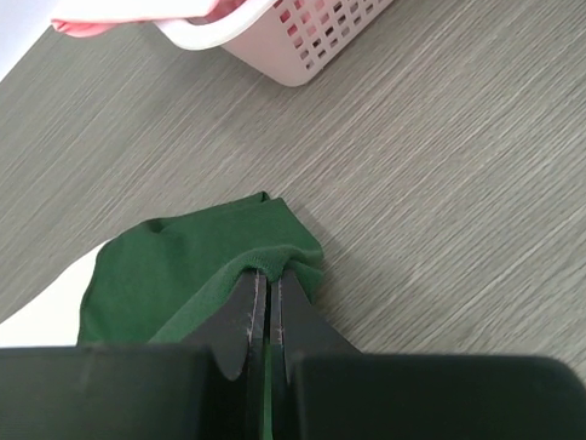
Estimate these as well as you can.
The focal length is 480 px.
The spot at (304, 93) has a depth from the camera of thirty-three centimetres.
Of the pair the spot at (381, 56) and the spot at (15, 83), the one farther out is the spot at (15, 83).
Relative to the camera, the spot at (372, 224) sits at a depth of twenty-seven centimetres.
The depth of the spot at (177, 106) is thirty-nine centimetres.
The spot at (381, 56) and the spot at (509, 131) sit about ten centimetres from each other.
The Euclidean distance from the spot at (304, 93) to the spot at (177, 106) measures twelve centimetres.
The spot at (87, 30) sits twenty-eight centimetres from the camera.
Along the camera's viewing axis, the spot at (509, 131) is twenty-six centimetres out.
